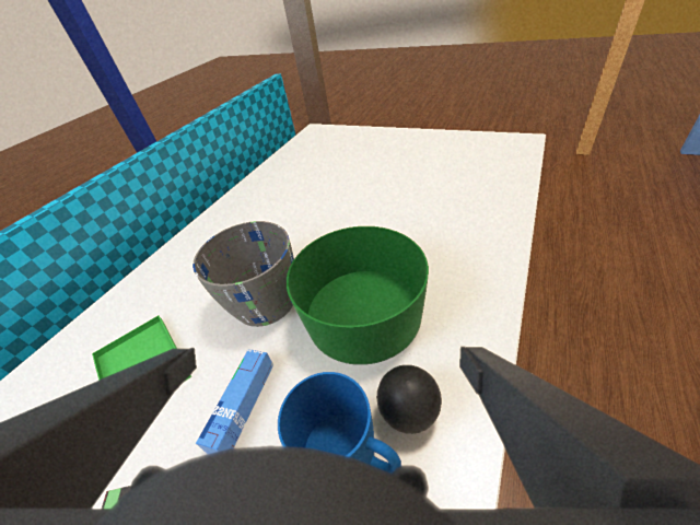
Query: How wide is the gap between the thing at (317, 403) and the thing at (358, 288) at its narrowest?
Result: Approx. 0.051 metres.
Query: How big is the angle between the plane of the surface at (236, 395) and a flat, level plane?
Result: Approx. 1°.
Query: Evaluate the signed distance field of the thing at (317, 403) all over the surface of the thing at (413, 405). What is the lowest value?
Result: Approx. 0.012 metres.
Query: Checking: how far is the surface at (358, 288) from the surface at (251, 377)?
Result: Approx. 0.195 metres.
